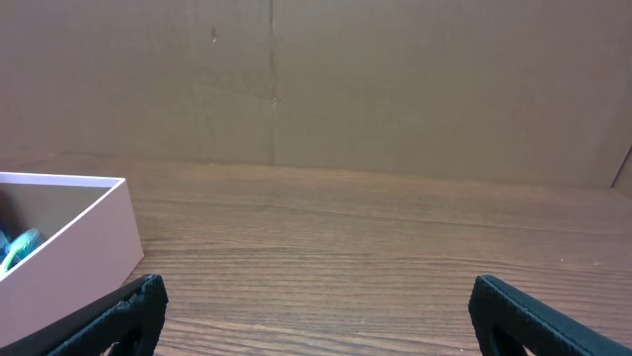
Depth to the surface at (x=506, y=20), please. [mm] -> 514 mm
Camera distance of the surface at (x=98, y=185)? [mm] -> 343 mm
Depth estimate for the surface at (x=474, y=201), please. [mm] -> 547 mm
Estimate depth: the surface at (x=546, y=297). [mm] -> 351 mm
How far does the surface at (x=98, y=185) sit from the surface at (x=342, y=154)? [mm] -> 410 mm
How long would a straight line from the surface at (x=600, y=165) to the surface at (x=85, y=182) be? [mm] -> 840 mm
